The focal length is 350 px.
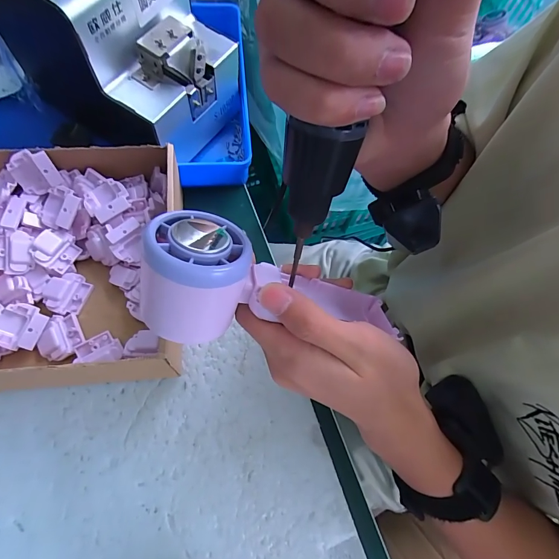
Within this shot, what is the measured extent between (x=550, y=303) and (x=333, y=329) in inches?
4.91

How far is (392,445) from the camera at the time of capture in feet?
0.74

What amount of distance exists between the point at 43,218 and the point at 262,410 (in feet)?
0.86

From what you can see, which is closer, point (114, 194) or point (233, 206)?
point (114, 194)

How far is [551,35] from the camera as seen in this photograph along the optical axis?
0.23 m

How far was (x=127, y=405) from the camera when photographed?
0.29m

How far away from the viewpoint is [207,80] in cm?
33.5

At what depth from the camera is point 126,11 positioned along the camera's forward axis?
28.8 centimetres

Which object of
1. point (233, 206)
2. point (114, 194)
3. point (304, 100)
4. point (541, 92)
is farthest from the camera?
point (233, 206)

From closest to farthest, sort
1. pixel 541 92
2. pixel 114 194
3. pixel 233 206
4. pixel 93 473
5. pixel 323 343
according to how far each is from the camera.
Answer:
pixel 323 343, pixel 541 92, pixel 93 473, pixel 114 194, pixel 233 206

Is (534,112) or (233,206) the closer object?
(534,112)

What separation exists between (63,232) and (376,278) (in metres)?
0.35

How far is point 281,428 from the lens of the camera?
0.969 ft

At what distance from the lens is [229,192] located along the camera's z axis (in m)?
0.39

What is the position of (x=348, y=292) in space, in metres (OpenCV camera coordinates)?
(0.048, 0.010, 0.252)

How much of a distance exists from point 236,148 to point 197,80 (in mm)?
83

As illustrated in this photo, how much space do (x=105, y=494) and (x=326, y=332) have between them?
8.94 inches

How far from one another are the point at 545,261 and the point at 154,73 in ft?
1.08

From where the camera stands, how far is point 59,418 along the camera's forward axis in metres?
0.28

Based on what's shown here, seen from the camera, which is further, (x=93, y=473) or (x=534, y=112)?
(x=93, y=473)

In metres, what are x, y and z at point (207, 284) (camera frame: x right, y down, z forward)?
(-0.034, 0.003, 0.166)

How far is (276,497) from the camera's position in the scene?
27.5 cm

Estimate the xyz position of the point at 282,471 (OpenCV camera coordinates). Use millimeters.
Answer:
(2, 156, 282)
